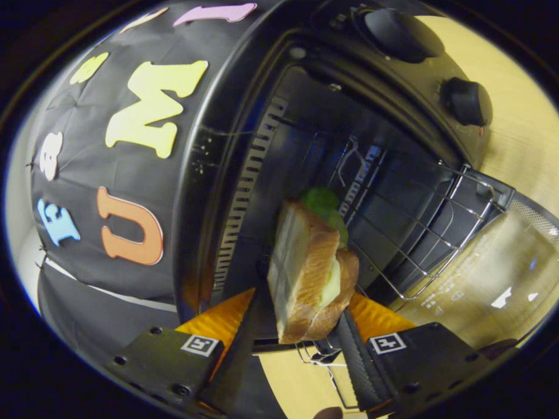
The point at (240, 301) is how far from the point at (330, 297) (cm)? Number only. 6.4
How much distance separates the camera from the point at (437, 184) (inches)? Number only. 4.4
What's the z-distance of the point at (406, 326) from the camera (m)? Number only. 0.070
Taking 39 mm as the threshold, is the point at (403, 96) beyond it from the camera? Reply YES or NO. YES
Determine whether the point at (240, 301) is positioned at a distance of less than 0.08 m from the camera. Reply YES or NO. NO
